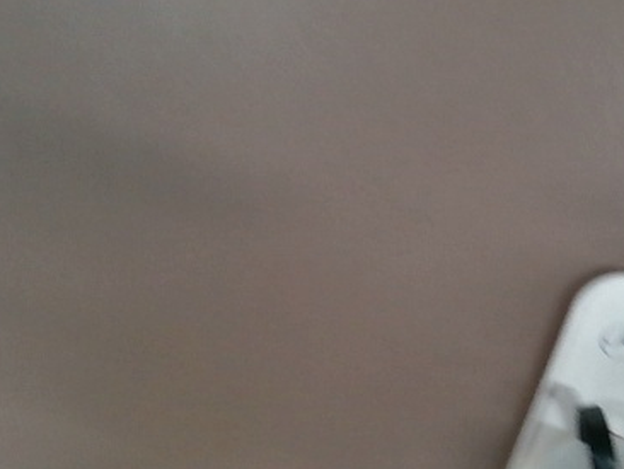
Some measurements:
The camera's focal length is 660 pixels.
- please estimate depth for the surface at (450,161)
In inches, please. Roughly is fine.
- It's roughly 17 inches from the lens.
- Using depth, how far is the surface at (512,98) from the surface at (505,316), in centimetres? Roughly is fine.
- About 15 centimetres, straight-line.
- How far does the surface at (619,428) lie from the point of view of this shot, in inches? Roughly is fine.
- Its depth is about 17 inches.
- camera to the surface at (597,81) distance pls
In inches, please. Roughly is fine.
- Close to 15 inches.
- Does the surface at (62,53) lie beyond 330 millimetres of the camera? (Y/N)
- Y
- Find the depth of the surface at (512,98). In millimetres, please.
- About 407 millimetres.
